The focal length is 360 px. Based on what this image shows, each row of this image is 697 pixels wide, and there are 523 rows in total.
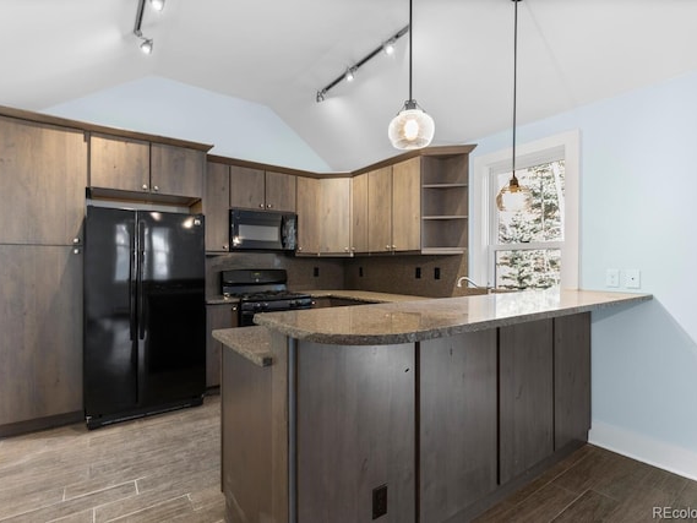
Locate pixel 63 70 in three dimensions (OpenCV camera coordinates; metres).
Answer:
(-2.07, -1.38, 2.56)

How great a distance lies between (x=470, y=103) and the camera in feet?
9.88

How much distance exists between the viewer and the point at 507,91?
9.08 feet

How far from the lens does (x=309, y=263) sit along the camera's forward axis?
4.66 meters

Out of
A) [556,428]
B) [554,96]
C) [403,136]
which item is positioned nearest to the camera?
[403,136]

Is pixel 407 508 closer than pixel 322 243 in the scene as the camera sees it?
Yes

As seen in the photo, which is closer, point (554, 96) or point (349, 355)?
point (349, 355)

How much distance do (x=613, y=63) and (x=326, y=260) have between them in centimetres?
341

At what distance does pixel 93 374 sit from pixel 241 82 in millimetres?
3054

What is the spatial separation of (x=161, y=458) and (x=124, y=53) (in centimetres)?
297

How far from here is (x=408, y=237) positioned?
11.9ft

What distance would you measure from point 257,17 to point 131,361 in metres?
2.82

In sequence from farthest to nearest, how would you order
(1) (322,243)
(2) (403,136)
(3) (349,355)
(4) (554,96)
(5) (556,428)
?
(1) (322,243), (4) (554,96), (5) (556,428), (2) (403,136), (3) (349,355)

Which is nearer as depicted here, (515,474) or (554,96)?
(515,474)

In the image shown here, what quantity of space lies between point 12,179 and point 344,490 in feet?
10.1

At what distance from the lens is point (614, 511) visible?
6.04 ft

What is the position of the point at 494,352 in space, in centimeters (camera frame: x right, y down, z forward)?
(72, 45, 182)

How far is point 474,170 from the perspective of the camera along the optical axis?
3.38 m

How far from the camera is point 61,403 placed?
8.93ft

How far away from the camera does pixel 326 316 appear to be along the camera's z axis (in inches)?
54.5

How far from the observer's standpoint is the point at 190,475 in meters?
2.11

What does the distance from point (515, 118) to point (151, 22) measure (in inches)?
106

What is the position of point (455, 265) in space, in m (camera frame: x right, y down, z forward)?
(1.05, 0.04, 3.61)
